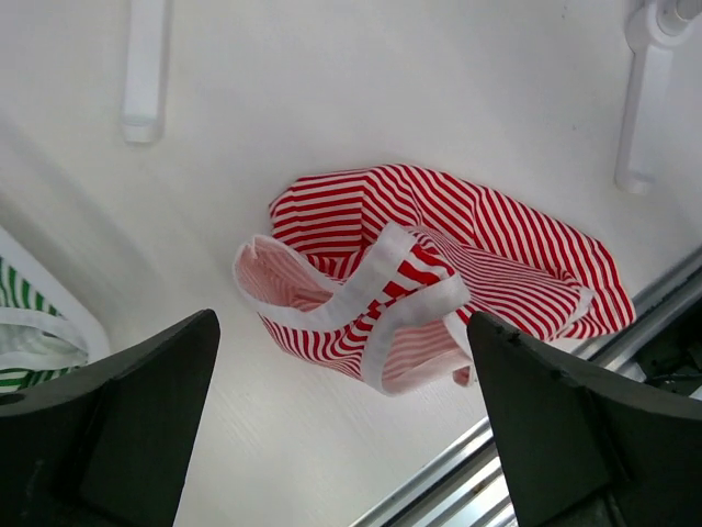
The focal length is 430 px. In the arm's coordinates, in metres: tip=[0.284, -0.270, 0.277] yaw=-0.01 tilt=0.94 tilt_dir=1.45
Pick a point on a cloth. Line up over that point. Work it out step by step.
Cloth: pixel (520, 266)
Going straight down, the gripper lands at: (310, 304)
Offset right in the picture: about 0.201 m
Offset up in the picture: about 0.039 m
Picture right, in the arm's axes = (cos(yaw), sin(yaw)) = (cos(-0.01), sin(-0.01)) = (1.000, -0.010)
Picture up, in the arm's axes = (-sin(yaw), cos(yaw)) = (0.010, 1.000)
Move = offset right * picture right + offset up * picture up = 0.201 * (1.000, -0.010) + 0.039 * (0.010, 1.000) = (0.201, 0.037) m
New position = tip + move = (0.284, -0.270) + (0.201, 0.037) = (0.485, -0.233) m
Distance to move = sqrt(0.201^2 + 0.037^2) = 0.204 m
Lined up to begin with (within 0.02 m)? 0.204 >= 0.02, so no
